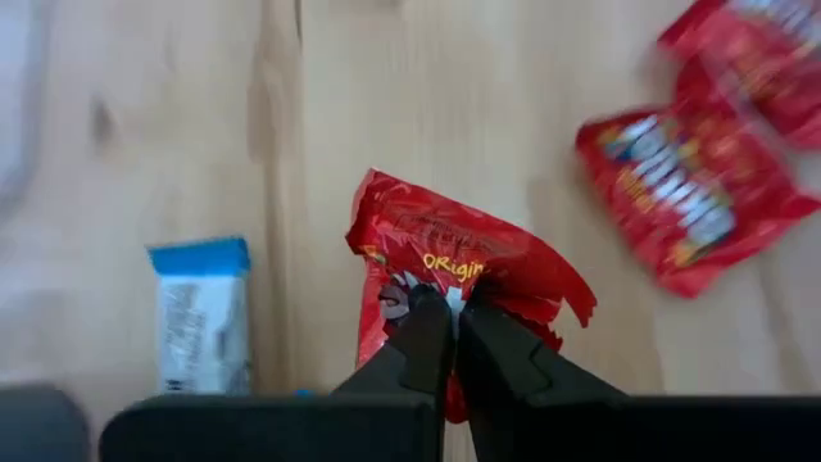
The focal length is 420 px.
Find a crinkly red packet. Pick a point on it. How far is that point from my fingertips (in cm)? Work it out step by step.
Where the fingertips would meet: pixel (452, 307), depth: about 11.0 cm
Crinkly red packet: pixel (706, 200), depth: about 15.7 cm
Forward = object depth - fingertip depth = 15.7 - 11.0 = 4.7 cm
Right of the fingertips: about 10.2 cm
Down from the fingertips: about -3.2 cm
Distance = sqrt(forward^2 + right^2 + down^2) = sqrt(4.7^2 + 10.2^2 + (-3.2)^2) = 11.7 cm
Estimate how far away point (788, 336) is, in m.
0.157
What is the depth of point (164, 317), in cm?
14.4
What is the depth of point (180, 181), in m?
0.167
